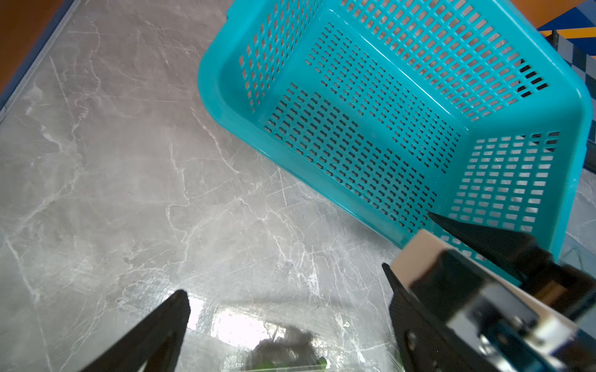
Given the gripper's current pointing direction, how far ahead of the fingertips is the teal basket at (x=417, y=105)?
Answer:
25.7 centimeters
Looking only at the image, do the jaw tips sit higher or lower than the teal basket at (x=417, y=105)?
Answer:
lower
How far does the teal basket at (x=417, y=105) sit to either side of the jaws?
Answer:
18.3 centimeters right
